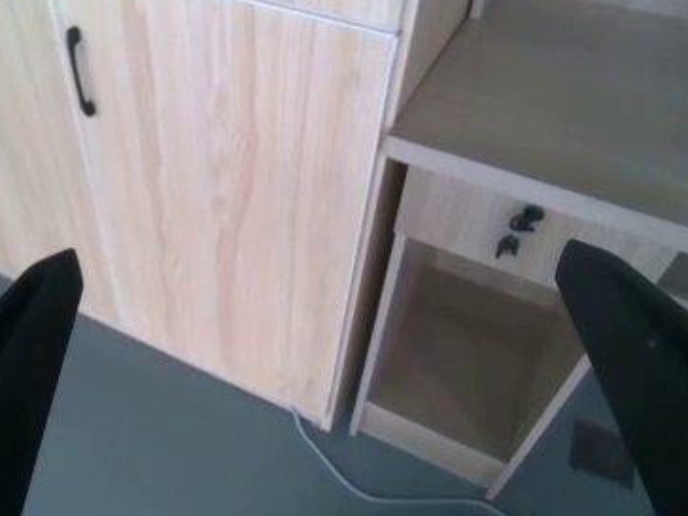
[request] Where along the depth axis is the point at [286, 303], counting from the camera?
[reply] 93.9 cm
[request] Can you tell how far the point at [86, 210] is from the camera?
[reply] 97.8 cm
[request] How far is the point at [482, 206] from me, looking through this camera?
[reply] 72.4 cm
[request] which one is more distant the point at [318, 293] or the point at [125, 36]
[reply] The point at [318, 293]
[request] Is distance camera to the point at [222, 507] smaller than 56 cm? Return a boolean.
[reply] False
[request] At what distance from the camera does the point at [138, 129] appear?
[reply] 81.7 cm
